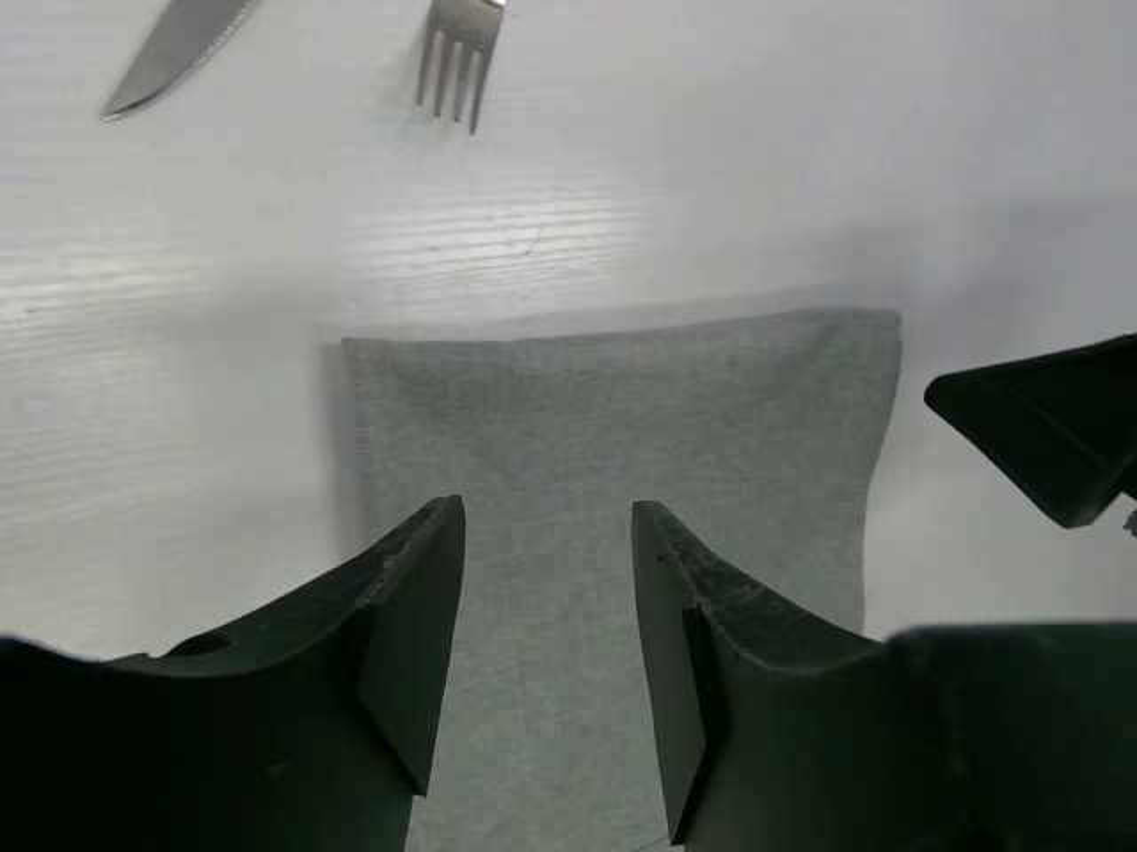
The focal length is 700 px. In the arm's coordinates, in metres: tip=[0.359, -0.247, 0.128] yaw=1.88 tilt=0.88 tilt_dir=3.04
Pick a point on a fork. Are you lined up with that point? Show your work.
Fork: at (468, 25)
Where the gripper would land if lowered vertically: (418, 450)
Error right in the picture ≈ 0.021 m
Error up in the picture ≈ 0.151 m
Picture right, in the arm's axes = (cos(yaw), sin(yaw)) = (cos(1.88), sin(1.88)) = (-0.304, 0.953)
Picture up, in the arm's axes = (-sin(yaw), cos(yaw)) = (-0.953, -0.304)
Move = error right * picture right + error up * picture up = 0.021 * (-0.304, 0.953) + 0.151 * (-0.953, -0.304) = (-0.150, -0.026) m
New position = tip + move = (0.359, -0.247) + (-0.150, -0.026) = (0.209, -0.273) m
Length of the move = sqrt((-0.150)^2 + (-0.026)^2) = 0.152 m
Lined up (within 0.02 m)? 0.152 >= 0.02, so no
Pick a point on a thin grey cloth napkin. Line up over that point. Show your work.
Thin grey cloth napkin: at (748, 425)
Where the gripper would land if lowered vertically: (418, 450)
Error right in the picture ≈ 0.153 m
Error up in the picture ≈ 0.003 m
Picture right, in the arm's axes = (cos(yaw), sin(yaw)) = (cos(1.88), sin(1.88)) = (-0.304, 0.953)
Picture up, in the arm's axes = (-sin(yaw), cos(yaw)) = (-0.953, -0.304)
Move = error right * picture right + error up * picture up = 0.153 * (-0.304, 0.953) + 0.003 * (-0.953, -0.304) = (-0.049, 0.145) m
New position = tip + move = (0.359, -0.247) + (-0.049, 0.145) = (0.310, -0.102) m
Length of the move = sqrt((-0.049)^2 + 0.145^2) = 0.153 m
Lined up before the move (within 0.02 m)? 0.153 >= 0.02, so no
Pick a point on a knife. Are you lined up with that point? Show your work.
Knife: at (190, 27)
Where the gripper would land if lowered vertically: (418, 450)
Error right in the picture ≈ -0.066 m
Error up in the picture ≈ 0.135 m
Picture right, in the arm's axes = (cos(yaw), sin(yaw)) = (cos(1.88), sin(1.88)) = (-0.304, 0.953)
Picture up, in the arm's axes = (-sin(yaw), cos(yaw)) = (-0.953, -0.304)
Move = error right * picture right + error up * picture up = -0.066 * (-0.304, 0.953) + 0.135 * (-0.953, -0.304) = (-0.109, -0.104) m
New position = tip + move = (0.359, -0.247) + (-0.109, -0.104) = (0.250, -0.351) m
Length of the move = sqrt((-0.109)^2 + (-0.104)^2) = 0.151 m
Lined up (within 0.02 m)? 0.151 >= 0.02, so no
